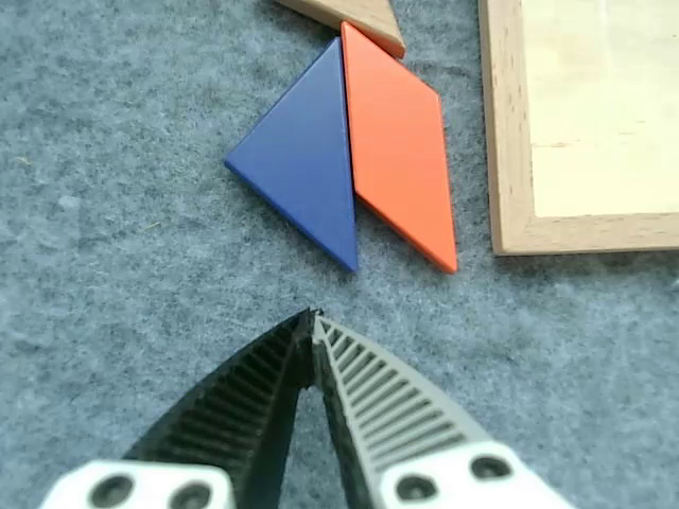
(1) Is the blue triangle near column 302, row 159 at less than 7.7 inches from the camera?
[A] Yes
[B] No
Solution: A
(2) How far is the wooden tray near column 509, row 127 located from the spot at column 75, row 95?
[A] 10.3 inches
[B] 4.9 inches
Solution: B
(3) Distance between the orange parallelogram near column 398, row 148 and the spot at column 176, row 345 please
[A] 9.4 inches
[B] 5.5 inches
[C] 3.2 inches
[D] 16.2 inches
Solution: C
(4) Estimate how far the spot at column 621, row 332 lies from the blue triangle near column 302, row 159 in the physical scene.
[A] 0.6 inches
[B] 1.1 inches
[C] 3.9 inches
[D] 2.0 inches
Solution: C
(5) How much distance lies between the spot at column 516, row 354 and the spot at column 96, row 181, point to point?
[A] 7.4 inches
[B] 5.0 inches
Solution: B
(6) How far is the spot at column 96, row 181 from me, looking through this camera?
[A] 8.0 inches
[B] 3.7 inches
[C] 2.5 inches
[D] 5.4 inches
Solution: D
